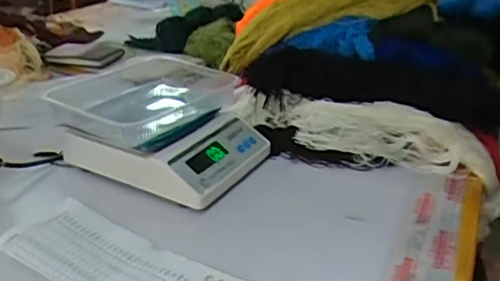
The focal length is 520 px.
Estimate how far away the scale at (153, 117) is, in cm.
75.2
